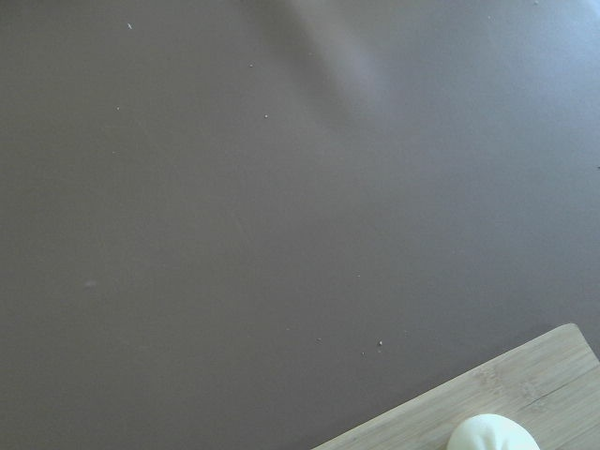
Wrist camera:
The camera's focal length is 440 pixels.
> Looking at this photo, would you say the spot at (460, 139) is nearer to the camera than the spot at (255, 261)? Yes or no?
No
> So which is further, the spot at (268, 277) or the spot at (459, 82)?
The spot at (459, 82)
> Where along the depth axis is the spot at (538, 194), counting from the camera? In cm, please.
38.6cm
